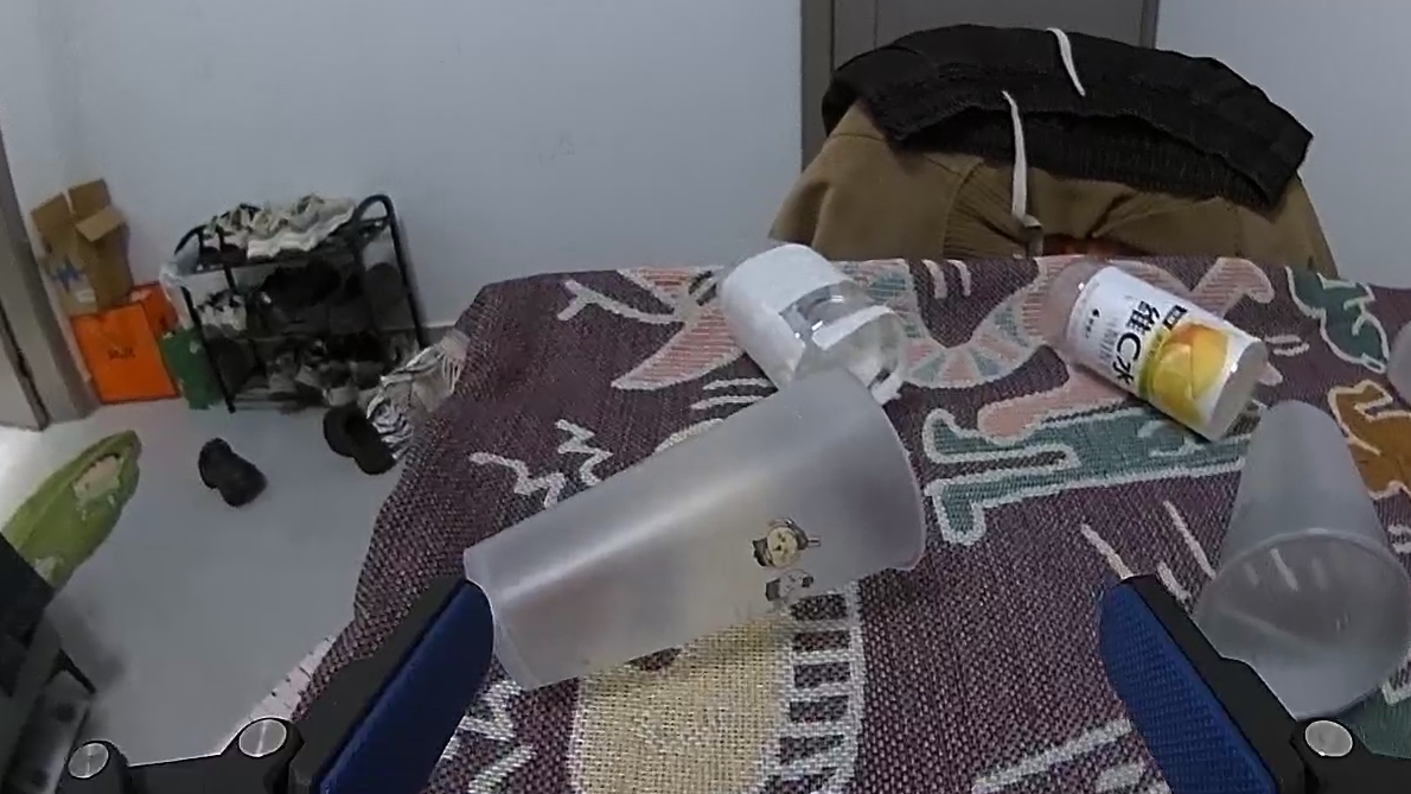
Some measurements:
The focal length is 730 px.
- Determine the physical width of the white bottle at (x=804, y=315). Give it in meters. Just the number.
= 0.065
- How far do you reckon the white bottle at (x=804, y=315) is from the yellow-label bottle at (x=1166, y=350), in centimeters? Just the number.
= 19.2
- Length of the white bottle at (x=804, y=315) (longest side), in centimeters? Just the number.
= 10.9
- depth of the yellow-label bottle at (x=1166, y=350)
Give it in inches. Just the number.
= 13.8
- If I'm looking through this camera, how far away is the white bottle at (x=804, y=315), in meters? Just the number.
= 0.355
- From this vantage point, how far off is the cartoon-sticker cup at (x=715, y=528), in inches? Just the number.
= 9.2
